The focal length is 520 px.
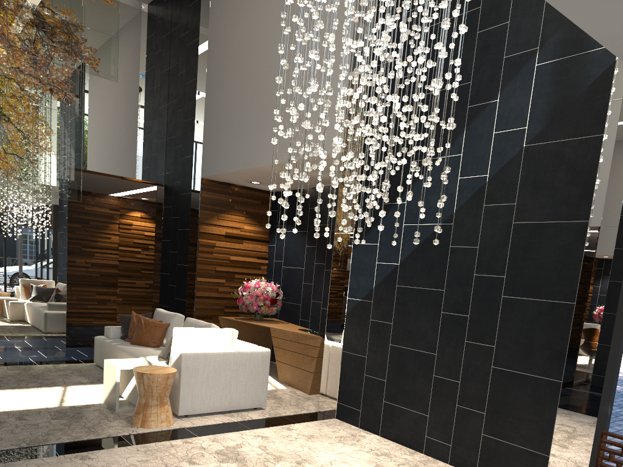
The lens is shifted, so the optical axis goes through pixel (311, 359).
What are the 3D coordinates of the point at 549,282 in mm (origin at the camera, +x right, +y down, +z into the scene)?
(1716, -555, 3780)

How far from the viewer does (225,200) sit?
26.9 feet

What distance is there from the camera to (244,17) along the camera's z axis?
22.4 ft

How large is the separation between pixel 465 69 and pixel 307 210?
155 inches

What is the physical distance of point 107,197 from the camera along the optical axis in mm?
11180

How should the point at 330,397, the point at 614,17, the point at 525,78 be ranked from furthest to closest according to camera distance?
the point at 330,397 > the point at 525,78 > the point at 614,17

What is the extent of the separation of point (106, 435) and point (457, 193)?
11.8 feet

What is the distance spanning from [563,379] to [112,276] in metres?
10.1

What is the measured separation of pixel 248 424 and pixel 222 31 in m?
5.63

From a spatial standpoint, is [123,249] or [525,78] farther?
[123,249]

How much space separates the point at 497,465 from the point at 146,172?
24.1ft

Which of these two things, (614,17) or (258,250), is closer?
(614,17)

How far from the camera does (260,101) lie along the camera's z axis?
660 centimetres

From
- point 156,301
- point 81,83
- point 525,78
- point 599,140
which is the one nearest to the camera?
point 599,140

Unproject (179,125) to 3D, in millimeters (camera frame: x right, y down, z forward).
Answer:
(-2126, -3759, 8427)

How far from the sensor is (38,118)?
6847mm

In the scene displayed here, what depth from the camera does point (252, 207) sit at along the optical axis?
8529 mm

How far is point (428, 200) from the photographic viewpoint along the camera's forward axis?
460cm

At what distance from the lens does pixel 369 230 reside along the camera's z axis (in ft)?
17.0

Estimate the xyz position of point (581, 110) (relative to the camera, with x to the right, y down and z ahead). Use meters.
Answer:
(1.84, -1.70, 3.57)

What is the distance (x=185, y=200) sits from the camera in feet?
27.4

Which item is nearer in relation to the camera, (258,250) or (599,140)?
(599,140)

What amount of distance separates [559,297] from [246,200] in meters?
5.87
